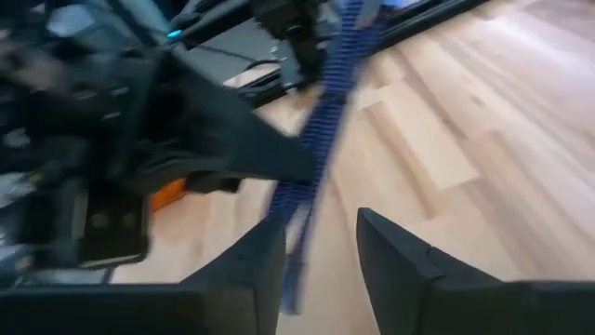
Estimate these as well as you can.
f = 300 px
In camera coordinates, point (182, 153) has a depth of 12 centimeters.
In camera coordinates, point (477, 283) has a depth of 6 centimeters.
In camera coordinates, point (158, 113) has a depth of 12 centimeters.
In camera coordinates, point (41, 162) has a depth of 12 centimeters.
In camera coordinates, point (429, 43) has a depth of 46 centimeters.
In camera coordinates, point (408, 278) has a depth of 7 centimeters.
